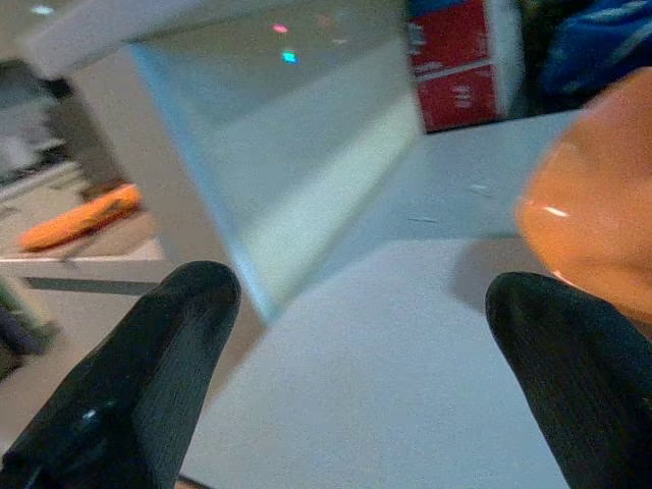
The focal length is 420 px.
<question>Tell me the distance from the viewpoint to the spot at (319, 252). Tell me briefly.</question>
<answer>Roughly 51.1 cm from the viewpoint.</answer>
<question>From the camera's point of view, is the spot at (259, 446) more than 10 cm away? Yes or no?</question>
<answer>yes</answer>
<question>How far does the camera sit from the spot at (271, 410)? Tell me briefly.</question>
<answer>The depth is 32.4 cm.</answer>
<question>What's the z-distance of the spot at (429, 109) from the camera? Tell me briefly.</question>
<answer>The depth is 80.6 cm.</answer>
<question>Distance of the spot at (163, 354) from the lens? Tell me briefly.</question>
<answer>It's roughly 6.5 cm from the lens.</answer>
